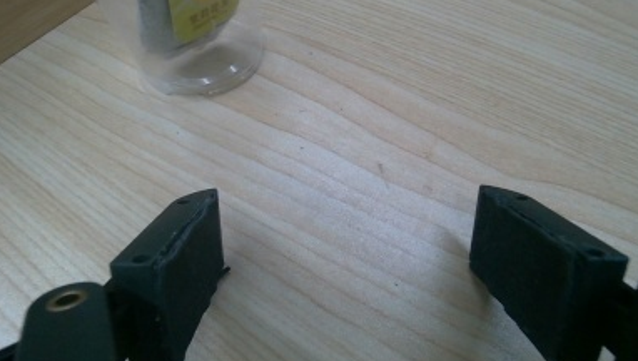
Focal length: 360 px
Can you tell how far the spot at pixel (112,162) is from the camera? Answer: 12.0 centimeters
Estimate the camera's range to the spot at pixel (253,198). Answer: 11.4 centimeters
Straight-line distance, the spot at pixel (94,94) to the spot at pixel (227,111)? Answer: 5.2 centimeters
